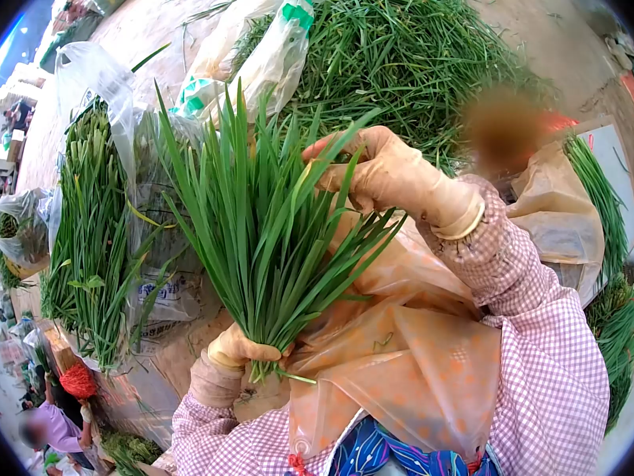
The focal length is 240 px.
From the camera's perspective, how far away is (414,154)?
185mm

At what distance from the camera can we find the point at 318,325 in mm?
298

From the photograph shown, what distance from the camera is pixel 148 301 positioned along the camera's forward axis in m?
0.312

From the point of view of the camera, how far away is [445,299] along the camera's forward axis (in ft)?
0.976

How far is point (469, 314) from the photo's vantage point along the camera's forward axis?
0.911 ft

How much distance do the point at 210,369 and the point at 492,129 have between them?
91.9 cm

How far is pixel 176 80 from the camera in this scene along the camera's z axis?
752mm

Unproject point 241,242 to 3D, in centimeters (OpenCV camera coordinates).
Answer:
(-7.4, 0.5, 23.3)

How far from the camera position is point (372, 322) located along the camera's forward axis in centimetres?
27.3

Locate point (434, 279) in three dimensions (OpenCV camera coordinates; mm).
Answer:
(187, 66, 352)

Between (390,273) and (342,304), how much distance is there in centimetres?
10.3

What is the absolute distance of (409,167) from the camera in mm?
180

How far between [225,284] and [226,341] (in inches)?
4.63

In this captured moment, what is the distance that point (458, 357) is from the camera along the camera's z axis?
197mm

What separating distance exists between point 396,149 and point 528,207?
1.052 feet

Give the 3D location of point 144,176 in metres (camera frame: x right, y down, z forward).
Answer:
(-0.253, -0.092, 0.283)
